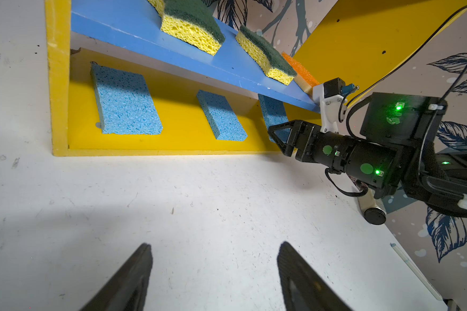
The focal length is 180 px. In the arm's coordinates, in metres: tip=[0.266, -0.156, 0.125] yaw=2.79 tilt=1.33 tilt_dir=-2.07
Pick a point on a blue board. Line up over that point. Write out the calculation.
Blue board: at (116, 17)
Where the gripper would land: (147, 296)
Error right in the picture ~ -0.100 m
Error up in the picture ~ 0.131 m
Picture right, in the arm's axes = (cos(yaw), sin(yaw)) = (cos(2.79), sin(2.79)) = (-0.939, 0.344)
Picture up, in the arm's axes = (-sin(yaw), cos(yaw)) = (-0.344, -0.939)
Move = error right * picture right + error up * picture up = -0.100 * (-0.939, 0.344) + 0.131 * (-0.344, -0.939) = (0.049, -0.157) m
Goal = tip + move = (0.266, -0.156) + (0.049, -0.157) = (0.315, -0.313) m
Distance to move = sqrt(0.049**2 + (-0.157)**2) = 0.164 m
Lined up to begin with (within 0.02 m)? 0.164 >= 0.02, so no
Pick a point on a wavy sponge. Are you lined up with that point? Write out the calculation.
Wavy sponge: at (189, 22)
Where the gripper would land: (147, 296)
Error right in the picture ~ -0.051 m (as if seen from straight overhead; perspective puts the point's pixel right of the landing spot)
Error up in the picture ~ 0.163 m
Picture right, in the arm's axes = (cos(yaw), sin(yaw)) = (cos(2.79), sin(2.79)) = (-0.939, 0.344)
Picture up, in the arm's axes = (-sin(yaw), cos(yaw)) = (-0.344, -0.939)
Move = error right * picture right + error up * picture up = -0.051 * (-0.939, 0.344) + 0.163 * (-0.344, -0.939) = (-0.008, -0.171) m
Goal = tip + move = (0.266, -0.156) + (-0.008, -0.171) = (0.258, -0.327) m
Distance to move = sqrt((-0.008)**2 + (-0.171)**2) = 0.171 m
Lined up (within 0.02 m)? 0.171 >= 0.02, so no
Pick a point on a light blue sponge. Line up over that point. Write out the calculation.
Light blue sponge: at (128, 115)
Where the gripper would land: (147, 296)
Error right in the picture ~ -0.080 m
Error up in the picture ~ 0.173 m
Picture right, in the arm's axes = (cos(yaw), sin(yaw)) = (cos(2.79), sin(2.79)) = (-0.939, 0.344)
Picture up, in the arm's axes = (-sin(yaw), cos(yaw)) = (-0.344, -0.939)
Move = error right * picture right + error up * picture up = -0.080 * (-0.939, 0.344) + 0.173 * (-0.344, -0.939) = (0.016, -0.190) m
Goal = tip + move = (0.266, -0.156) + (0.016, -0.190) = (0.282, -0.346) m
Distance to move = sqrt(0.016**2 + (-0.190)**2) = 0.191 m
Lined up to begin with (within 0.02 m)? 0.191 >= 0.02, so no
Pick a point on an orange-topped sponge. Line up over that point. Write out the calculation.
Orange-topped sponge: at (306, 81)
Where the gripper would land: (147, 296)
Error right in the picture ~ 0.190 m
Error up in the picture ~ 0.310 m
Picture right, in the arm's axes = (cos(yaw), sin(yaw)) = (cos(2.79), sin(2.79)) = (-0.939, 0.344)
Picture up, in the arm's axes = (-sin(yaw), cos(yaw)) = (-0.344, -0.939)
Move = error right * picture right + error up * picture up = 0.190 * (-0.939, 0.344) + 0.310 * (-0.344, -0.939) = (-0.285, -0.226) m
Goal = tip + move = (0.266, -0.156) + (-0.285, -0.226) = (-0.019, -0.382) m
Distance to move = sqrt((-0.285)**2 + (-0.226)**2) = 0.364 m
Lined up to begin with (within 0.02 m)? 0.364 >= 0.02, so no
